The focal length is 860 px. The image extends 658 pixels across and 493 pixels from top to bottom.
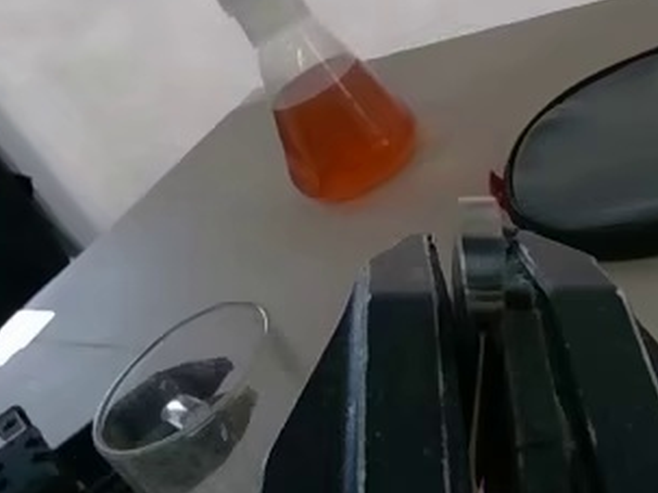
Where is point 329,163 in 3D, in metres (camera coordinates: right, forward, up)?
(0.001, 0.607, 0.059)

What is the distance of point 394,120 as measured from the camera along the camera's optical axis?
605 mm

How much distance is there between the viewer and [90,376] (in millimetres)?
627

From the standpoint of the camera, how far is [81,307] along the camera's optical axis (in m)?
0.747

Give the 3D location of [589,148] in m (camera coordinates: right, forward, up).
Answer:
(0.144, 0.464, 0.054)

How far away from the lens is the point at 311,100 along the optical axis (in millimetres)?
597

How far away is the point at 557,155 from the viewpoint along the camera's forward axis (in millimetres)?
476

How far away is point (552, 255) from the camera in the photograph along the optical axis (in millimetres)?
83

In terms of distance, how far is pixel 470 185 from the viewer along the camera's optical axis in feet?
1.768

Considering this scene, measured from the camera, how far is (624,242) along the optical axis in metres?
0.399

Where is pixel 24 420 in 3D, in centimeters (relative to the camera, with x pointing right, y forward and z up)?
(-12.1, 35.5, -6.9)

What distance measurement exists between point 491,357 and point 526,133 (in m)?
0.452

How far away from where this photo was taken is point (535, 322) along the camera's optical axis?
74 mm
